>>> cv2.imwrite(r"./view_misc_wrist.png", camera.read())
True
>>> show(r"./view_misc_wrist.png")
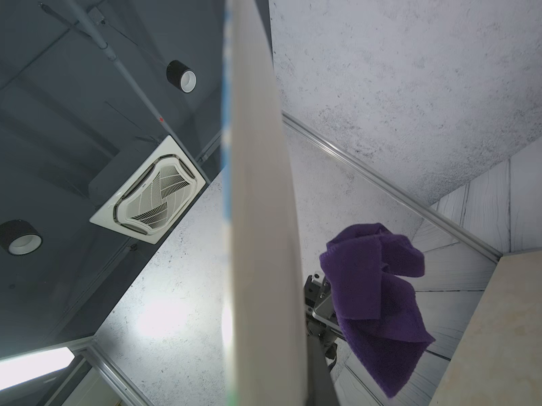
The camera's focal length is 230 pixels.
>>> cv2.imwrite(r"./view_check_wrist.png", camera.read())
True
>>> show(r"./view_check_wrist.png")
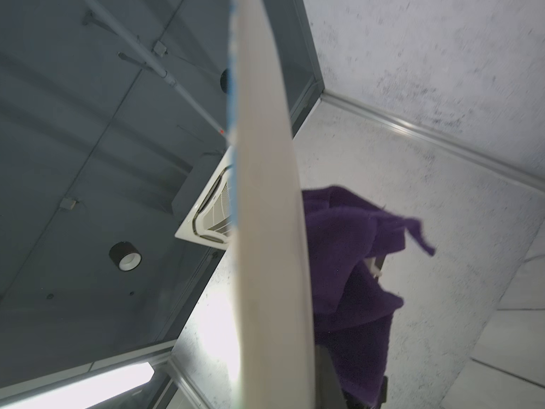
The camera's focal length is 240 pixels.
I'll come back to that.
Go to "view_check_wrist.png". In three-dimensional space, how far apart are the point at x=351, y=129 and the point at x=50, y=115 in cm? ~183 centimetres
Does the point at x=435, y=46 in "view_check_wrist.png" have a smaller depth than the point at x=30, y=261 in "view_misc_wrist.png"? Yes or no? Yes
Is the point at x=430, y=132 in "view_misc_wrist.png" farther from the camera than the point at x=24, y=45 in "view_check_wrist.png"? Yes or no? No
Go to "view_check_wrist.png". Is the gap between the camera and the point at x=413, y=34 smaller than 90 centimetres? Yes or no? Yes
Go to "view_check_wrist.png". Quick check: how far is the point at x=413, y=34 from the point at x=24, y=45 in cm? ~190 centimetres
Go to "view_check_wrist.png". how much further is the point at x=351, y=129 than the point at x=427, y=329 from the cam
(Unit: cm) ~19 centimetres
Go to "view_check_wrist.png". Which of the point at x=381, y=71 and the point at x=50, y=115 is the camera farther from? The point at x=50, y=115
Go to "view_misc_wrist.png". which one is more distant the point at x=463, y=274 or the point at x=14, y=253 The point at x=14, y=253
